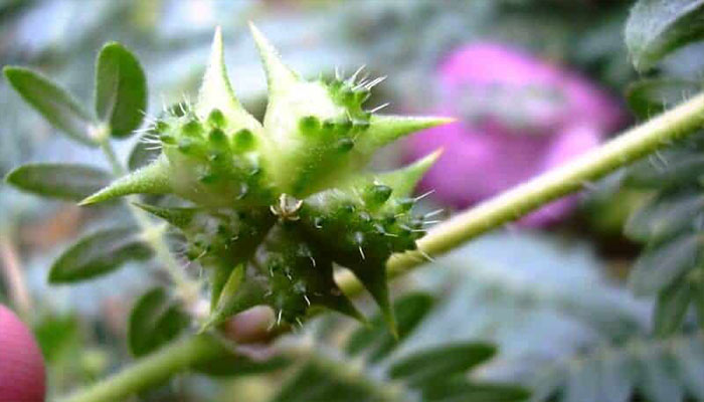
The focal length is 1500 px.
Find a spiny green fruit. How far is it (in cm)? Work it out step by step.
Location: (282, 189)
Opposite edges: (152, 141), (414, 240)
Size in the image = √((414 − 152)² + (240 − 141)²) = 280 px
True size ≈ 1.0 cm
Depth = focal length × true size / size in the image = 1500 × 1.0 / 280 = 5.4 cm
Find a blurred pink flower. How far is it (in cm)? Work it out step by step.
Location: (509, 124)
Opposite edges: (408, 154), (613, 99)
Size in the image = √((613 − 408)² + (154 − 99)²) = 212 px
True size ≈ 1.7 cm
Depth = focal length × true size / size in the image = 1500 × 1.7 / 212 = 12.0 cm
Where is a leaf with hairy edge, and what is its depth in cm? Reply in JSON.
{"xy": [58, 180], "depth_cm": 6.7}
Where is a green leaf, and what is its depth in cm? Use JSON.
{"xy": [441, 362], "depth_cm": 7.4}
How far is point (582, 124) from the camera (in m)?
0.121
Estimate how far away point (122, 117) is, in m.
0.067
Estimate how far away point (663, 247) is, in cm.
6.9
